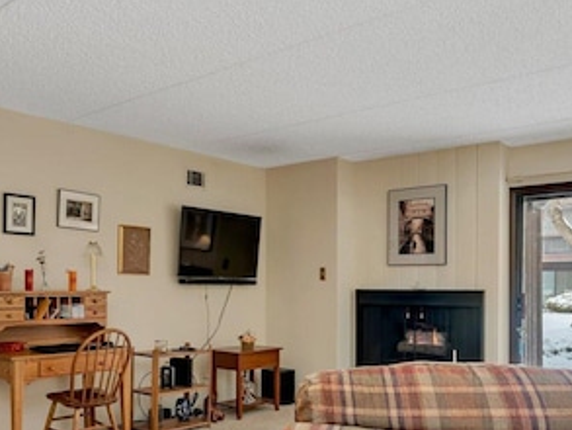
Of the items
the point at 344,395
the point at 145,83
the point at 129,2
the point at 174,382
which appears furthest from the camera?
the point at 174,382

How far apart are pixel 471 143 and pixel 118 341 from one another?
11.2 feet

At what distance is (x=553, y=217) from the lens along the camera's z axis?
5469mm

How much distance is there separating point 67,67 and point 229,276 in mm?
2735

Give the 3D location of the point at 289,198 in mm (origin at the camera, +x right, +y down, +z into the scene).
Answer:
(22, -147, 6210)

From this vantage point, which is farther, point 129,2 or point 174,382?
point 174,382

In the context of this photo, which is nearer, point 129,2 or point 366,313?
point 129,2

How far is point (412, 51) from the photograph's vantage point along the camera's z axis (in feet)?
11.1

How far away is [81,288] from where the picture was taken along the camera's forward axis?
4548 millimetres

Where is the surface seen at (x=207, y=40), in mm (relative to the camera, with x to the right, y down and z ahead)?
(-405, -869, 3175)

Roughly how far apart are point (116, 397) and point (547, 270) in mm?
3758

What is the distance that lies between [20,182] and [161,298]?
1.56 meters

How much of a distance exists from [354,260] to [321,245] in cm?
38

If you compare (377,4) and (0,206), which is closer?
(377,4)

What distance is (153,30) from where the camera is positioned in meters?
3.04

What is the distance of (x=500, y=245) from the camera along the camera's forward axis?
533 cm

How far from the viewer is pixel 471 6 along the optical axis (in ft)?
9.49

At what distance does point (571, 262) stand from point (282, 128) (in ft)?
8.80

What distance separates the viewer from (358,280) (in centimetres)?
602

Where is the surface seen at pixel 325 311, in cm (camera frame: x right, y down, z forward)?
(36, 94, 581)

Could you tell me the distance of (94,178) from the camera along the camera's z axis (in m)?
4.79

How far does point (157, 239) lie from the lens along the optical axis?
5.22 meters

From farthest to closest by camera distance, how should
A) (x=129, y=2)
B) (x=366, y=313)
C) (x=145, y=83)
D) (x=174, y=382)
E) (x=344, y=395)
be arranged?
(x=366, y=313)
(x=174, y=382)
(x=145, y=83)
(x=129, y=2)
(x=344, y=395)
